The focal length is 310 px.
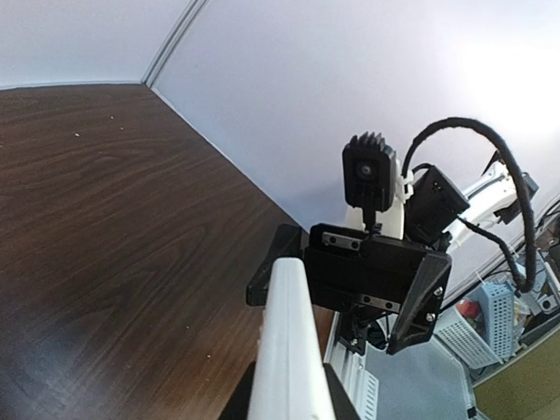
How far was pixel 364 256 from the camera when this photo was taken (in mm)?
225

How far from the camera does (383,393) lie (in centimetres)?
45.2

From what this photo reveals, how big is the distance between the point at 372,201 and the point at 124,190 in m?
0.364

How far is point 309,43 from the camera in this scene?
2.080ft

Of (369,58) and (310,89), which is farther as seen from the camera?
(310,89)

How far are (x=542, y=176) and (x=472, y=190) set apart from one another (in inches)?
16.10

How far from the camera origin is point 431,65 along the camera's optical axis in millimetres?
570

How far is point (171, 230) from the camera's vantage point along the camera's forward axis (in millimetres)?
430

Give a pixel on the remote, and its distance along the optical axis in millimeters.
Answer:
(288, 354), 69 millimeters

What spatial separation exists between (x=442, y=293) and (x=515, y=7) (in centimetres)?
73.5

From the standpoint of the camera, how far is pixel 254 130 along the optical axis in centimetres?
73.4

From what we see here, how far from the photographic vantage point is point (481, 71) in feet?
1.757

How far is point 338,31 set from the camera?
60.7 cm

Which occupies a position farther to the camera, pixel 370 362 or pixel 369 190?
pixel 370 362

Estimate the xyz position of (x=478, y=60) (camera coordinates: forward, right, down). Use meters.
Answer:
(0.530, 0.443, -0.340)

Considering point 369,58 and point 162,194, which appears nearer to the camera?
point 162,194

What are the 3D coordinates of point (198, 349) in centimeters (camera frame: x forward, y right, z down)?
(31.6, -9.4, 15.9)

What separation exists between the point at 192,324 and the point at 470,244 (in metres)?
0.677
